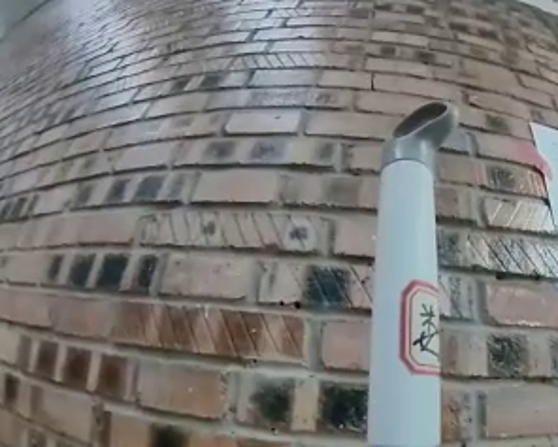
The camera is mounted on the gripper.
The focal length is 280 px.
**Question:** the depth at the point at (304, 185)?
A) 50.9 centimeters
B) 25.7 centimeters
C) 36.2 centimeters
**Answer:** C

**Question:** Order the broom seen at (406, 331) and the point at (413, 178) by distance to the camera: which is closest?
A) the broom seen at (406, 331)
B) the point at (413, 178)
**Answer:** A

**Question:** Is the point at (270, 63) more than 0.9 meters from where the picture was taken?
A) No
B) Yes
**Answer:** A

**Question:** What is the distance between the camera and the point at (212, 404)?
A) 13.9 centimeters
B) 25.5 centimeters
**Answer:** B

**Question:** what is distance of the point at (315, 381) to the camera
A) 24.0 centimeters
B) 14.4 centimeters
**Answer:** A

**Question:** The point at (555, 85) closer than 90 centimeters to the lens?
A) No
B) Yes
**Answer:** B

